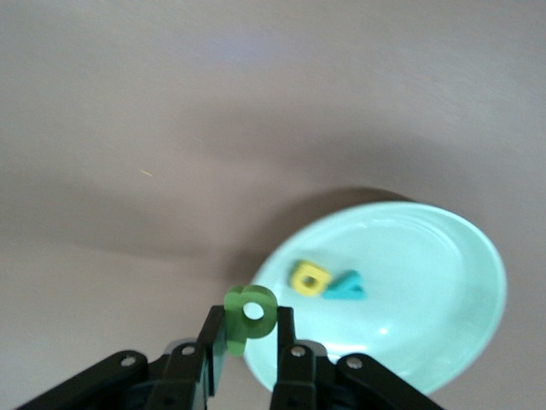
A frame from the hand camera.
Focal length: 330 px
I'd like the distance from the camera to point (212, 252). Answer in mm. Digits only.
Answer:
236
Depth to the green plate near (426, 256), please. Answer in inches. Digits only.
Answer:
9.9
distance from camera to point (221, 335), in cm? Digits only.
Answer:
14.3
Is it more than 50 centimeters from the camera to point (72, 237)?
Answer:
No.
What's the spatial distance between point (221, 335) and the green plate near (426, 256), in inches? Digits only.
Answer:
7.0
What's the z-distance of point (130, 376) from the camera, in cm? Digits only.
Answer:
10.4
